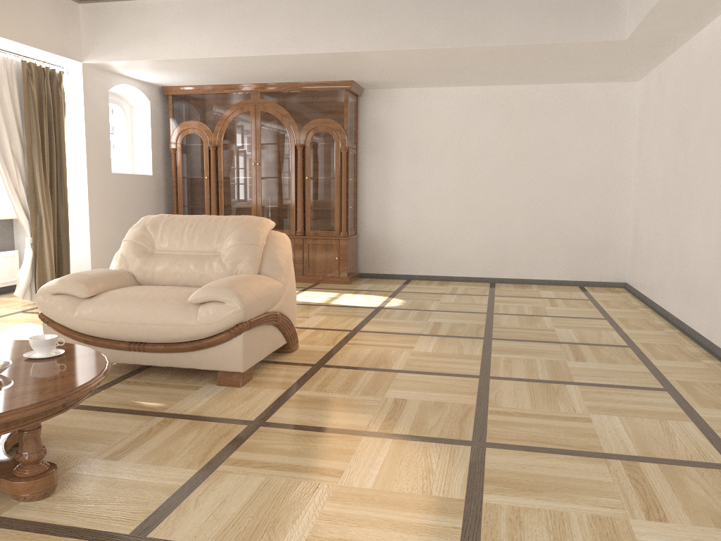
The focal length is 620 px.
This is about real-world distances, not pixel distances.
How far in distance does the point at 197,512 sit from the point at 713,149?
4.14 metres

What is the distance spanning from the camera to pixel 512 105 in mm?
7204

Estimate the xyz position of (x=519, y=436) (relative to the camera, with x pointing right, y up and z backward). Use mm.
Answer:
(695, -726, -2735)

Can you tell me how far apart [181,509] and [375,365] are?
191 centimetres

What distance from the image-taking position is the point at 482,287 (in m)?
7.14

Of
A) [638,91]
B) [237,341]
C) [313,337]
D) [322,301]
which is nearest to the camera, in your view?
[237,341]

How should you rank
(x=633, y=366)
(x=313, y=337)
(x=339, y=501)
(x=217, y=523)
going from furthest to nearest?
(x=313, y=337)
(x=633, y=366)
(x=339, y=501)
(x=217, y=523)

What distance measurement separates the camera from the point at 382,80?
6.96 meters

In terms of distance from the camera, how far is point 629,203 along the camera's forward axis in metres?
7.05

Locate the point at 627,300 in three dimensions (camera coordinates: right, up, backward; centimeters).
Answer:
(269, -30, -631)

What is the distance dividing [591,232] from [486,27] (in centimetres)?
295

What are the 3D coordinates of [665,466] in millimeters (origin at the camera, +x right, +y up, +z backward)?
(1193, -766, -2440)

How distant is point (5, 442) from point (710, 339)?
4.24 meters

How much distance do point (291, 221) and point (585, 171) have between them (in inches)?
135

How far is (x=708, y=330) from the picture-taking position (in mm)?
4345

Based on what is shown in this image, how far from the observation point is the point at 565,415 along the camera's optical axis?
300cm

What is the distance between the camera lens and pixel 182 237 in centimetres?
403

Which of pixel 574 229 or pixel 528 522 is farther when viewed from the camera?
pixel 574 229

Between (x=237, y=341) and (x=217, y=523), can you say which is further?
(x=237, y=341)

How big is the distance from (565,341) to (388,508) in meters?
2.81

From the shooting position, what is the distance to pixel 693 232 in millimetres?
4771

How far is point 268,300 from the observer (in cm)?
366

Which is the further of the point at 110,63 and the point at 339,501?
the point at 110,63
